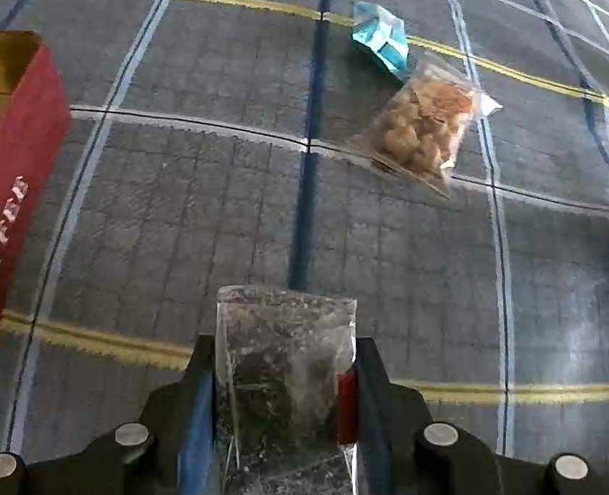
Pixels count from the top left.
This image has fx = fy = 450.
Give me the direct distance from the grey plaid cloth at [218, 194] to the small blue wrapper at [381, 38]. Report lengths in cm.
12.8 cm
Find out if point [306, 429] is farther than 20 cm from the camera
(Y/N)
N
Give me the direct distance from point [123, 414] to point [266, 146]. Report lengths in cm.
13.4 cm
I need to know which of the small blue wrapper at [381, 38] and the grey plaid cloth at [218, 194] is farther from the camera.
the small blue wrapper
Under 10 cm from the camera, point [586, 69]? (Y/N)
N
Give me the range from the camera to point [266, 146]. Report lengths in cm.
20.8 cm
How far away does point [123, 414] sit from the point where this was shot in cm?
14.8 cm
